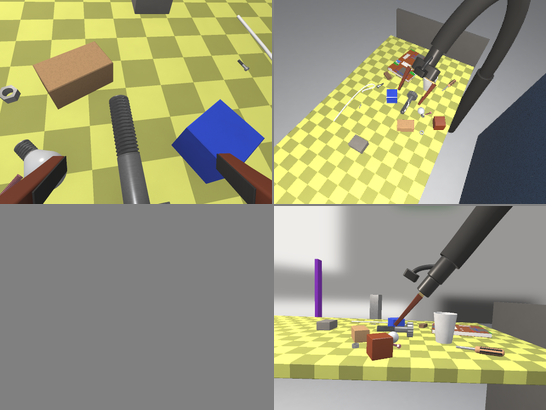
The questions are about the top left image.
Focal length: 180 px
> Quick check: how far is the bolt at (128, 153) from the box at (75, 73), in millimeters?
approx 92 mm
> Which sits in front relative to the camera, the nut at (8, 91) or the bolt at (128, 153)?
Closer: the bolt
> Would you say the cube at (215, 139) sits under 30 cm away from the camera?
Yep.
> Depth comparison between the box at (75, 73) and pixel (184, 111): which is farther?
Looks like pixel (184, 111).
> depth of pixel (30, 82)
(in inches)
Maybe 8.1 in.
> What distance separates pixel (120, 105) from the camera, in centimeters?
Depth: 16.7 cm.
